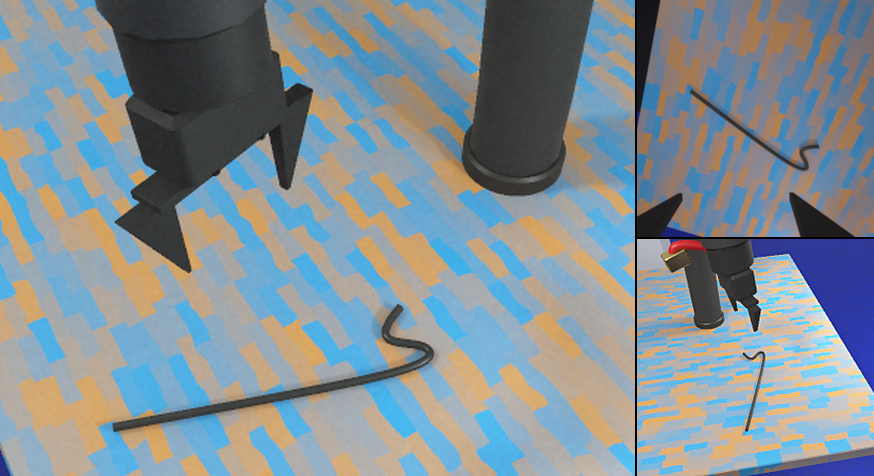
Tell me how far into the scene point [710, 23] sits, measured from the camera.
Answer: roughly 280 mm
In this image, which is closer: point [742, 173] or point [771, 3]?
Answer: point [771, 3]
Could you estimate how far point [858, 132] is from the camera?
Answer: roughly 317 mm
Tell me the distance from the camera to point [807, 107].
Answer: roughly 309 mm
